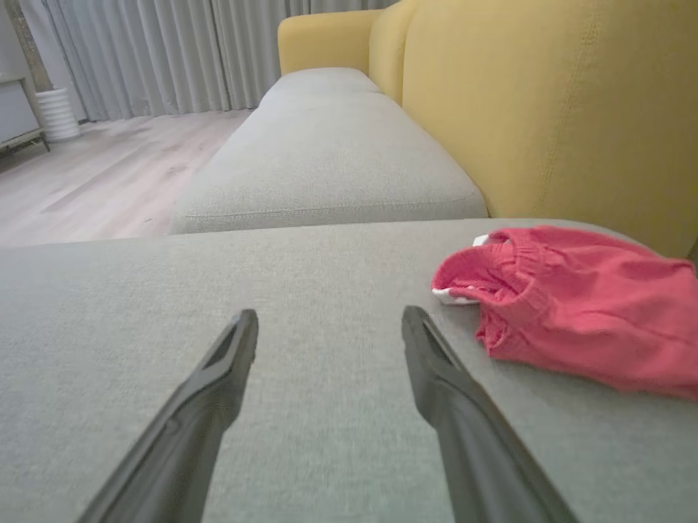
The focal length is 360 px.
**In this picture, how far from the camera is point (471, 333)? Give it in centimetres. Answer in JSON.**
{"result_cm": 26.5}

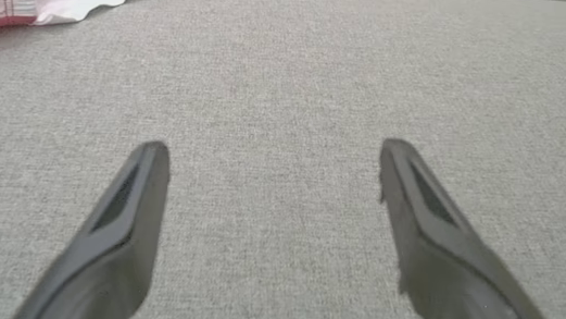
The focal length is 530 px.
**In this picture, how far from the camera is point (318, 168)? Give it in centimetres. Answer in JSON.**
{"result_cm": 23.7}

